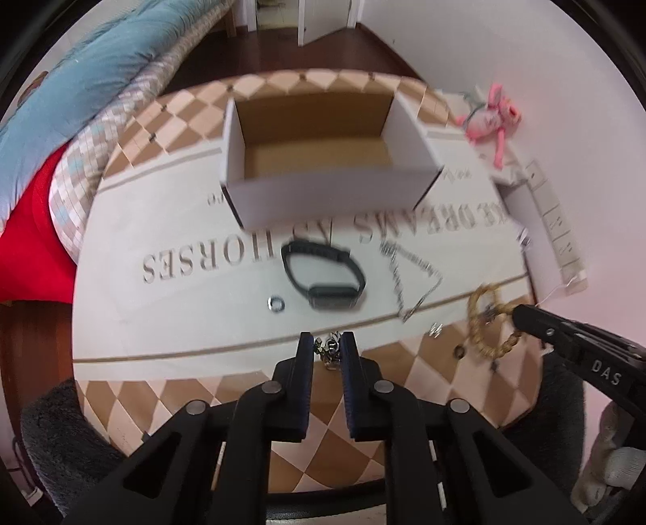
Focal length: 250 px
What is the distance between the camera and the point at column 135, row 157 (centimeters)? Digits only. 24.6
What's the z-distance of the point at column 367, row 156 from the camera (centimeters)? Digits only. 26.2
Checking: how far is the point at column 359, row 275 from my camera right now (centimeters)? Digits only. 20.6
